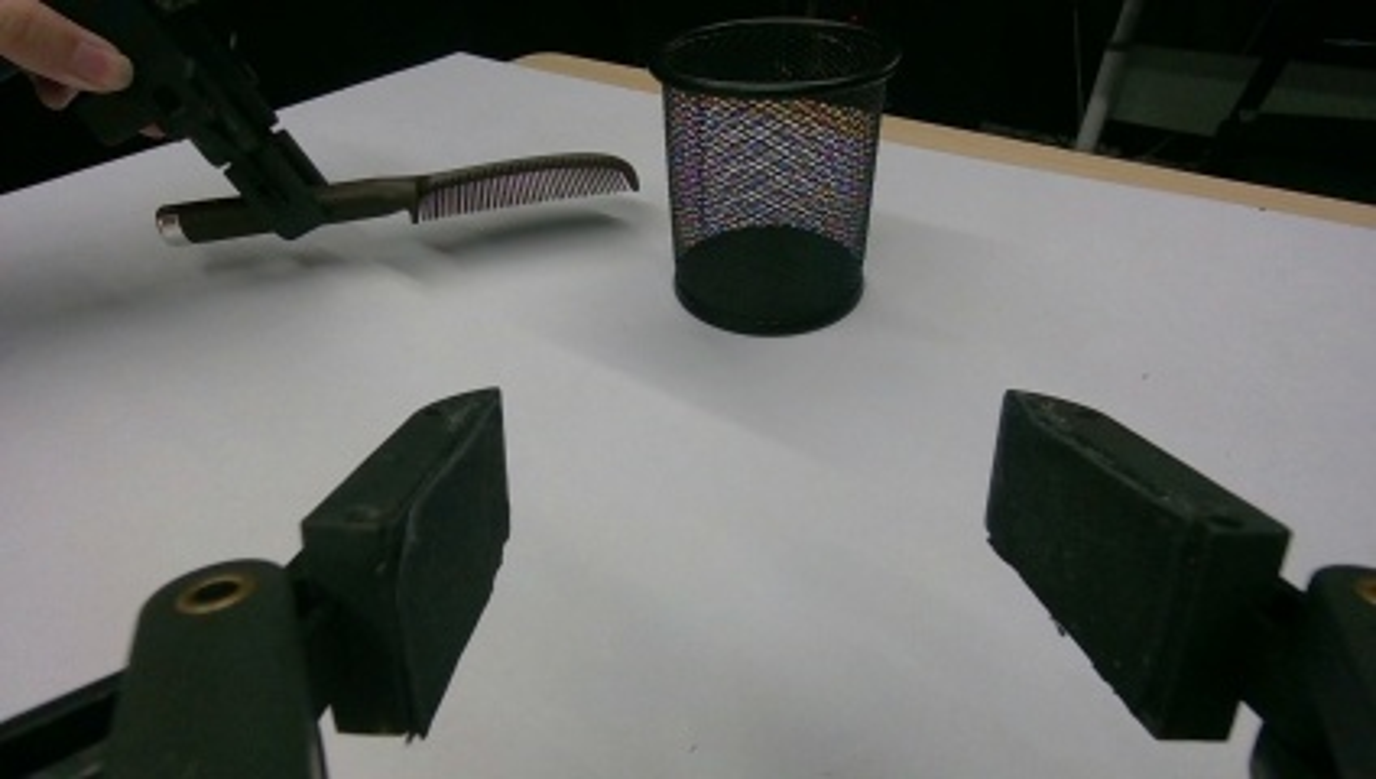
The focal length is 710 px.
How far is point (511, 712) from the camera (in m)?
0.18
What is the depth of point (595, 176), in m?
0.34
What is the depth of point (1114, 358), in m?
0.27
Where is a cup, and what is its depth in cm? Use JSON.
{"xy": [770, 251], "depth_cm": 26.4}
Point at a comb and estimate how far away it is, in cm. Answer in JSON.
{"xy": [556, 176], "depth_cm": 33.6}
